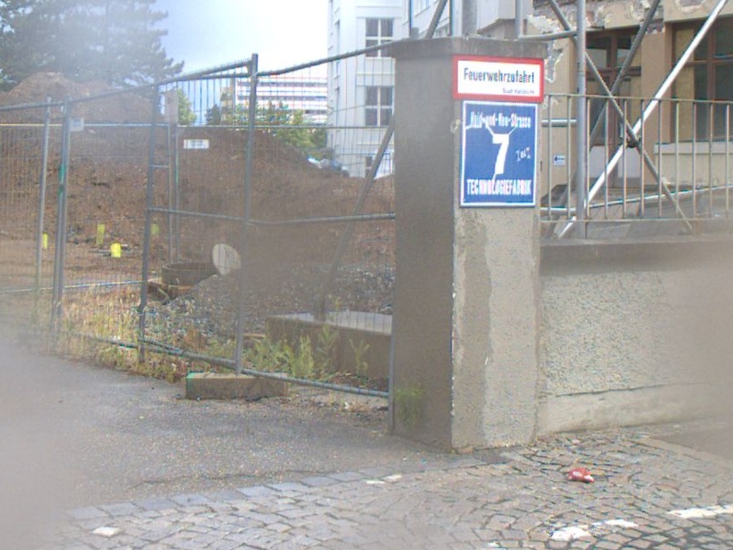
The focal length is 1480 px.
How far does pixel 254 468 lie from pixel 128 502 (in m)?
0.79

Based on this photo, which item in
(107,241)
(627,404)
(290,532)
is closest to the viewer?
(290,532)

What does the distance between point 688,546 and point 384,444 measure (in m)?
1.95

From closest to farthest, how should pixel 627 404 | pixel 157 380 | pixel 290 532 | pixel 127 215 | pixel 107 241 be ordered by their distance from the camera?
pixel 290 532, pixel 627 404, pixel 157 380, pixel 107 241, pixel 127 215

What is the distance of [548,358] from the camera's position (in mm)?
7785

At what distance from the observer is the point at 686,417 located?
8.45 m

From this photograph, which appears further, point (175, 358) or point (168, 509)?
point (175, 358)

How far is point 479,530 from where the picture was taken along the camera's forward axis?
5.90m

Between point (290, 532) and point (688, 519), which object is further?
point (688, 519)

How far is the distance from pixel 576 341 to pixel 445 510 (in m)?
2.06

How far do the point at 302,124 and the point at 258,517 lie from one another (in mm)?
11966

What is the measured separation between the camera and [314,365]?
9.93 m

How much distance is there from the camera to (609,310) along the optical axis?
26.4ft

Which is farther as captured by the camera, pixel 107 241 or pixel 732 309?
pixel 107 241

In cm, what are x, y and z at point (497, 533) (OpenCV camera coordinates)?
(51, 96, 590)

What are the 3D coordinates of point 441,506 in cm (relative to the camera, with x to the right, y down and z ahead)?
(31, 92, 625)

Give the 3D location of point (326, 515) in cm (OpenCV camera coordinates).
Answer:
(-17, 94, 611)

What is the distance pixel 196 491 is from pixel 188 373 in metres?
3.35

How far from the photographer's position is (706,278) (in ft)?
27.9

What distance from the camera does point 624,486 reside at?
269 inches

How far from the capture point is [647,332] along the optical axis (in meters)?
8.23

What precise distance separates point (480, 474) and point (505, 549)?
1442mm

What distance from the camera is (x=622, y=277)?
8.07m
